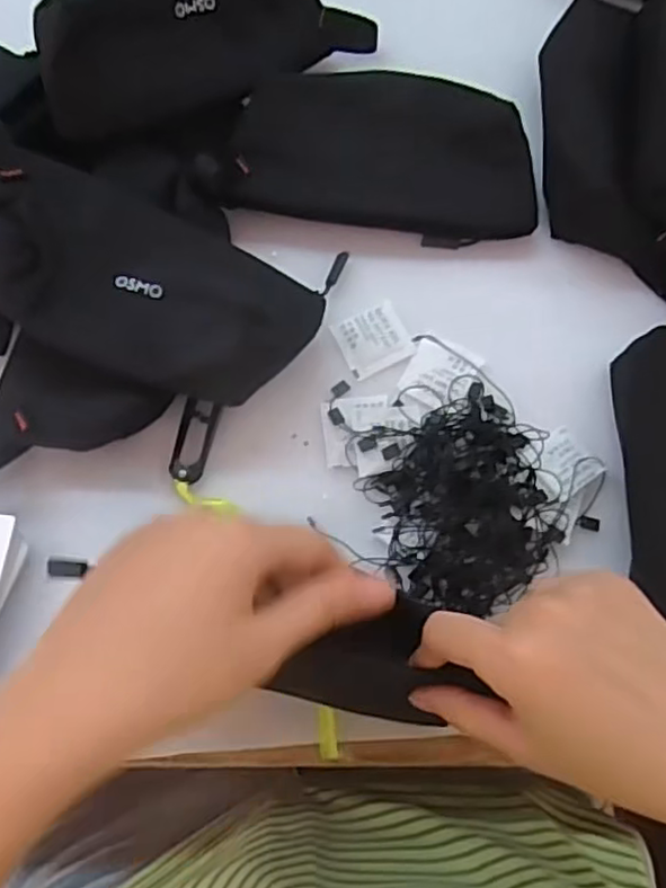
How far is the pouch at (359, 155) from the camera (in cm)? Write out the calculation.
Edge pixels: (231, 135), (536, 181)
True size ≈ 18.8 cm
Apparent size = √((536 - 231)² + (181 - 135)²) = 308 px
Focal length ≈ 750 px
Depth = focal length · true size / apparent size = 750 · 18.8 / 308 = 45.8 cm
